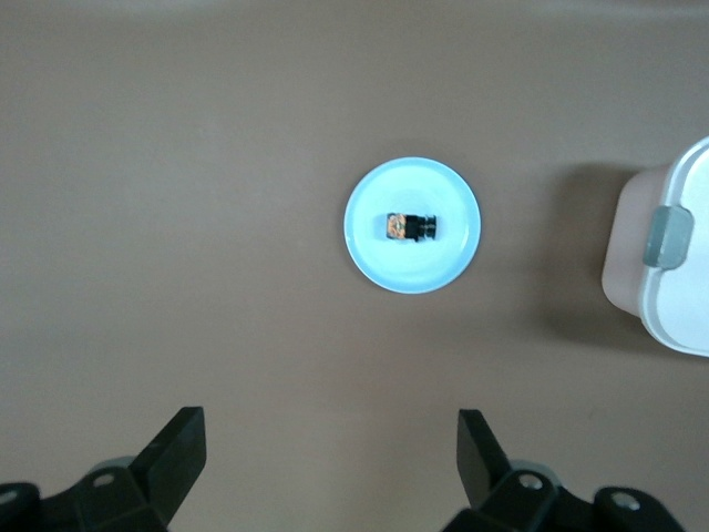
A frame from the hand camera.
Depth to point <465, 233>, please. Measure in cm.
59.7
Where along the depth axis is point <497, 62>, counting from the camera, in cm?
57.8
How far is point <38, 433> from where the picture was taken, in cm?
66.4
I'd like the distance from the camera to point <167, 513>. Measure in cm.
12.1
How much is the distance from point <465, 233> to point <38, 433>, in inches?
28.3
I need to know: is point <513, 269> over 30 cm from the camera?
Yes.
